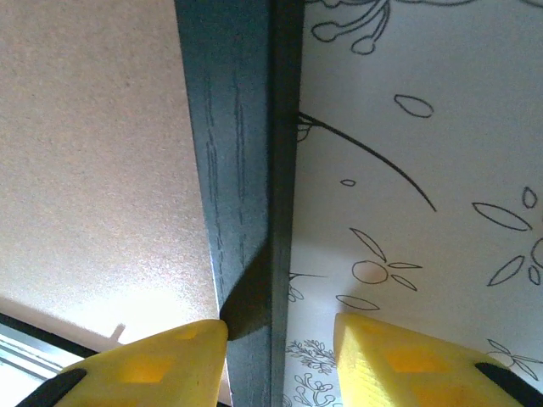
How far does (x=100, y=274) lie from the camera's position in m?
0.128

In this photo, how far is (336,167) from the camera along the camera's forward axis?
0.068 metres

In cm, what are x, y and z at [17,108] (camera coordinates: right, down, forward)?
(-7.2, -2.6, 9.1)

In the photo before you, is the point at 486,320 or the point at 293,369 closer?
the point at 486,320

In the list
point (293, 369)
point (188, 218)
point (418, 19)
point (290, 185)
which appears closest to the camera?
point (418, 19)

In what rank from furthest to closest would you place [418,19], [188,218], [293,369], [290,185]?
[293,369]
[188,218]
[290,185]
[418,19]

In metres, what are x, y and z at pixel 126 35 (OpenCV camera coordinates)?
(-0.030, -0.035, 0.067)

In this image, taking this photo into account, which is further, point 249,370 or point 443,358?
point 249,370

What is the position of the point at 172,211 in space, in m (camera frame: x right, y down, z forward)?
(-0.029, 0.002, 0.093)

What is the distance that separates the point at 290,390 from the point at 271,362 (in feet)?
0.137

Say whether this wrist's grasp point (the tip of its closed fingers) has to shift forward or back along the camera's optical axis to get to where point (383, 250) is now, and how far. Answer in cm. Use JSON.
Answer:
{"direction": "back", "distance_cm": 1.8}

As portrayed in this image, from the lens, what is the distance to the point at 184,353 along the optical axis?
69 mm

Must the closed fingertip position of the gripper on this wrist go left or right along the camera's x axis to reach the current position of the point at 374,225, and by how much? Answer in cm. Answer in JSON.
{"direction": "right", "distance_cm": 2.1}

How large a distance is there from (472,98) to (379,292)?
0.166 feet

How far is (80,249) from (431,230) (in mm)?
119

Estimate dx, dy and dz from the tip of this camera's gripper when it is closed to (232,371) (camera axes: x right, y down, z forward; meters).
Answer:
(-0.015, 0.020, 0.016)

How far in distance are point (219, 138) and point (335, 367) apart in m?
0.088

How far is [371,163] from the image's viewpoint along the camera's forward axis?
6.5 centimetres

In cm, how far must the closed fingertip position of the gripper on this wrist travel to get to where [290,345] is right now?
2.2

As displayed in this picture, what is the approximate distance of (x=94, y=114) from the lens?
83 mm

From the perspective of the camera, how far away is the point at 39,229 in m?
0.125

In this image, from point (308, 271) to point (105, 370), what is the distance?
0.051 metres

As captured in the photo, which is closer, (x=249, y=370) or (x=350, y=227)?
(x=350, y=227)

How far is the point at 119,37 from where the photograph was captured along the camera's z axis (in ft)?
0.224

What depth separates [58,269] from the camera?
0.138 metres

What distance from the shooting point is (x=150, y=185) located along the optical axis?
9.0 centimetres

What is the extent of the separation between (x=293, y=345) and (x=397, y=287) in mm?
47
